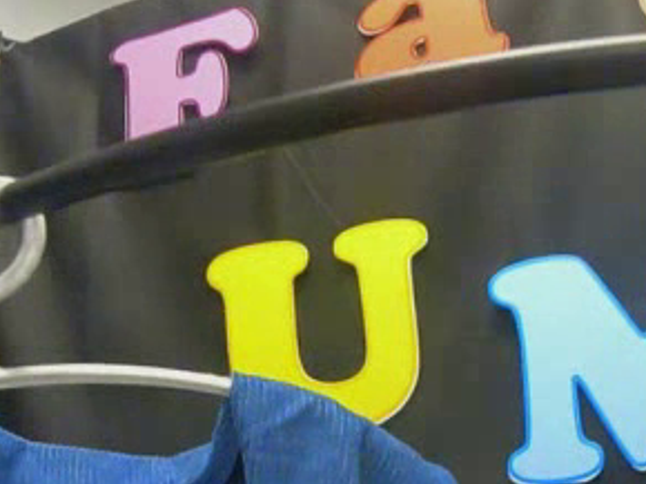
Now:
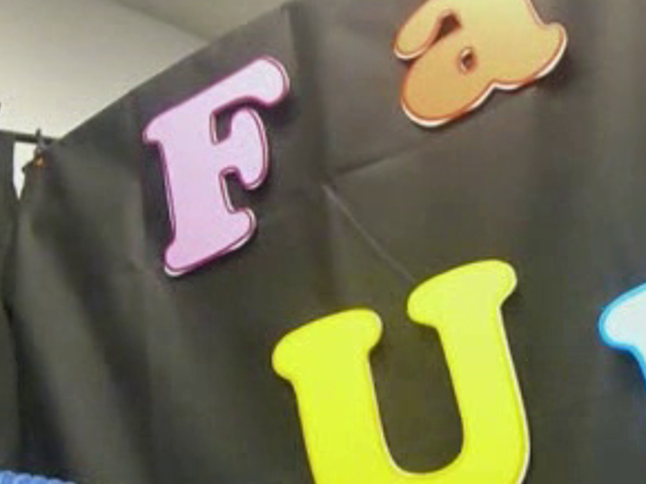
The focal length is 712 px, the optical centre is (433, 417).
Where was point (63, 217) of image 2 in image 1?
[17, 117]
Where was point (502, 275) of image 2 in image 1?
[416, 232]
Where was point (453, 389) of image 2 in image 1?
[362, 316]
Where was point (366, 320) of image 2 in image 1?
[295, 250]
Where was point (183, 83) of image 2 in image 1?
[155, 16]
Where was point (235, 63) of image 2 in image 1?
[209, 7]
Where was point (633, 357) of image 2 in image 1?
[511, 314]
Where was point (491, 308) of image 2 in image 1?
[403, 257]
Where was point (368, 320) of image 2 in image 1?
[297, 250]
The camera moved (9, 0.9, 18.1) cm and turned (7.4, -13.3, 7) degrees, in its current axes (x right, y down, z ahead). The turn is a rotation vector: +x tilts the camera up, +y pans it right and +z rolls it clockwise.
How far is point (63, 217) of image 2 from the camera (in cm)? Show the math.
Match in image 1: (17, 117)
Lens distortion: too large to triangulate
Depth: about 109.8 cm
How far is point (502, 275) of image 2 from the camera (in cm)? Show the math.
Match in image 1: (416, 232)
Lens distortion: too large to triangulate
Depth: about 73.5 cm
